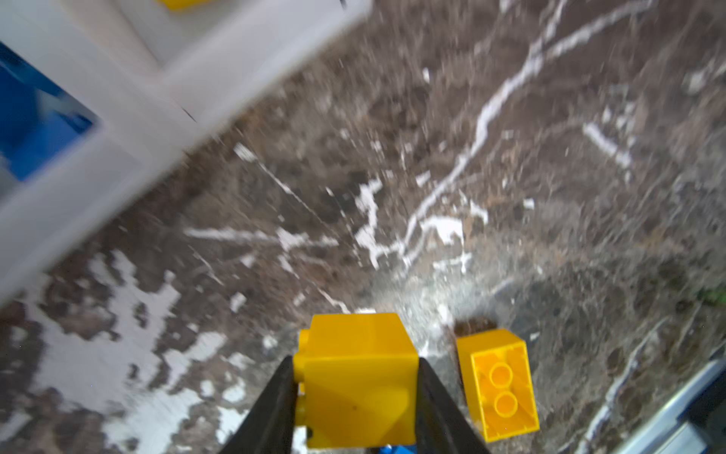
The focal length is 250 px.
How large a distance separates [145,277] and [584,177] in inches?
11.16

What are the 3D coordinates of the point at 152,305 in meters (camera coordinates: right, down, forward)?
(-0.123, 0.045, 0.157)

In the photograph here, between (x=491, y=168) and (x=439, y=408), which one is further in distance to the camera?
(x=491, y=168)

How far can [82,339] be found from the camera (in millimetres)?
155

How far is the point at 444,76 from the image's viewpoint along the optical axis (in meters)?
0.160

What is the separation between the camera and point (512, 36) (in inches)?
6.36

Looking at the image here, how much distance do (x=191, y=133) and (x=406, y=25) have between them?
139mm

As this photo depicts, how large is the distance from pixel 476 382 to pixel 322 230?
0.391 feet

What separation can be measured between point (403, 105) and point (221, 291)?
156 mm

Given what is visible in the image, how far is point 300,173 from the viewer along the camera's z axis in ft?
0.520

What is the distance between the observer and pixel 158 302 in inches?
6.17

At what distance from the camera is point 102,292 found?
0.510ft

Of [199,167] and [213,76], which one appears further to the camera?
[199,167]

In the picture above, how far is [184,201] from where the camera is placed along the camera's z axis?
15.6cm

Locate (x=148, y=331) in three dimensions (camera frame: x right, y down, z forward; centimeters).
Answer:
(-12.6, 6.0, 15.7)

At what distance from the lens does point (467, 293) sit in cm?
16.4

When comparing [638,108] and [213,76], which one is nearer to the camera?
[213,76]
